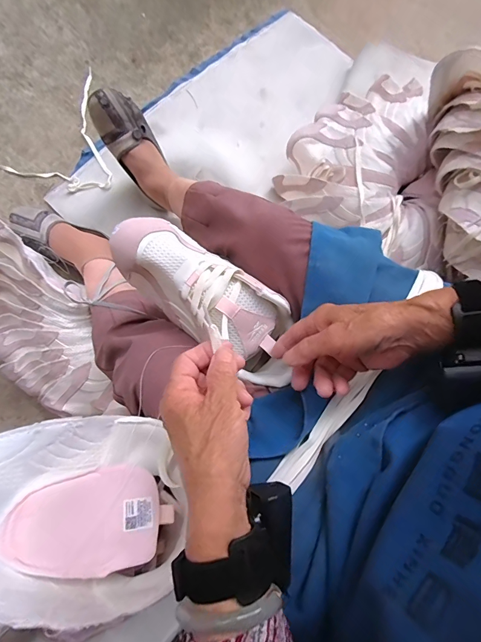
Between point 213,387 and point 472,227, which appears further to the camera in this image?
point 472,227

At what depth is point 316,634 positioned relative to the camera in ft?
0.958

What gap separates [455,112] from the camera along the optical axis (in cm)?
61.5

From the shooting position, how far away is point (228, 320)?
0.384 m

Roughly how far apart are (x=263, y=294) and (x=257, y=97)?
27.45 inches

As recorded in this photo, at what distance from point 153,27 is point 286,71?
0.345 m

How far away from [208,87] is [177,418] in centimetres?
86.4

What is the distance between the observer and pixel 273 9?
94.1 cm

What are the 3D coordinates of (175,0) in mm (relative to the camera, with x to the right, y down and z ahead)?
(-163, -805, 919)

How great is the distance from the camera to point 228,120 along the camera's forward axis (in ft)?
2.761

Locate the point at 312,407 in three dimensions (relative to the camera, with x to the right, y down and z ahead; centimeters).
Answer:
(7.2, 8.5, 36.3)

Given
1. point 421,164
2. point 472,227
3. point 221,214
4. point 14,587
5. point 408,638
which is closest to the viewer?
point 408,638

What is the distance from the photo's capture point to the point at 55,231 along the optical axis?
26.38 inches

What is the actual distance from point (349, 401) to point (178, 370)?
19.5cm

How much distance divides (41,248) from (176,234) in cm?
41.3

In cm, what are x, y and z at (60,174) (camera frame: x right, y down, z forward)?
(-39.2, -31.8, 79.5)

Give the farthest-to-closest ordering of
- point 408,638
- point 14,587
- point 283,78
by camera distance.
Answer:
point 283,78 → point 14,587 → point 408,638

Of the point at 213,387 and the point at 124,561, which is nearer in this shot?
the point at 213,387

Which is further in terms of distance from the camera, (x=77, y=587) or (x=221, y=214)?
(x=221, y=214)

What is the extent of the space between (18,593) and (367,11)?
1.306 metres

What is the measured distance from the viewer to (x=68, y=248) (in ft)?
2.208

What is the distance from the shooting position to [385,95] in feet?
2.491

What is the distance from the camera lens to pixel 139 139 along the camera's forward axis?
0.650 meters
